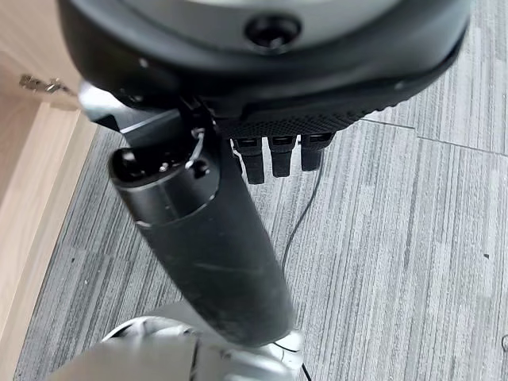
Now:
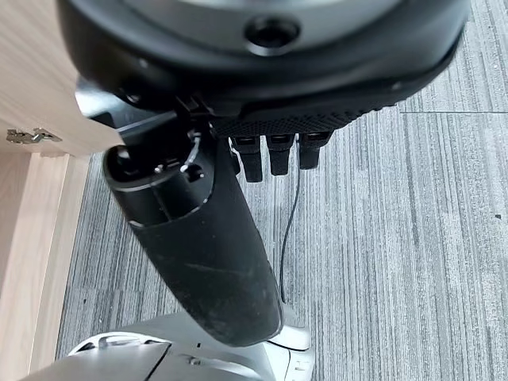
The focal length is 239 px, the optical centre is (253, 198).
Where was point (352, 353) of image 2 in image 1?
[325, 357]
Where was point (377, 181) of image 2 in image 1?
[381, 199]
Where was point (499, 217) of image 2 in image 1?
[487, 256]
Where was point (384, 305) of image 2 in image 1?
[363, 317]
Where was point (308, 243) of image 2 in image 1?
[303, 246]
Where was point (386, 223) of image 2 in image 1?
[381, 241]
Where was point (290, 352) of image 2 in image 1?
[283, 351]
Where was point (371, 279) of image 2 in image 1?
[357, 291]
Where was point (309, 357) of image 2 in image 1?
[300, 358]
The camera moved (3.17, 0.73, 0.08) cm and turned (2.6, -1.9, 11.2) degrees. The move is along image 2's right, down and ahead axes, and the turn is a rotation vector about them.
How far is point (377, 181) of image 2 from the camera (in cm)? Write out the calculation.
Same point in image 1: (381, 199)
Lens distortion: small
Corrected for the turn = (381, 199) rotated by (-2.6, 1.9, -11.2) degrees = (390, 184)
Disparity in x = 390 - 377 = 13 px
Pixels from centre = 390 - 253 = 137 px
Depth = (focal length * move right - pixels from centre * move ahead) / disparity = (239 * 3.17 - 137 * 0.08) / 13 = (757.63 - 10.96) / 13 = 746.67 / 13 = 57.4 cm
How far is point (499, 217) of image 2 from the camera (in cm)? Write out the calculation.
Same point in image 1: (487, 256)
Lens distortion: small
Corrected for the turn = (487, 256) rotated by (-2.6, 1.9, -11.2) degrees = (513, 220)
Disparity in x = 513 - 499 = 14 px
Pixels from centre = 513 - 253 = 260 px
Depth = (focal length * move right - pixels from centre * move ahead) / disparity = (239 * 3.17 - 260 * 0.08) / 14 = (757.63 - 20.8) / 14 = 736.83 / 14 = 52.6 cm
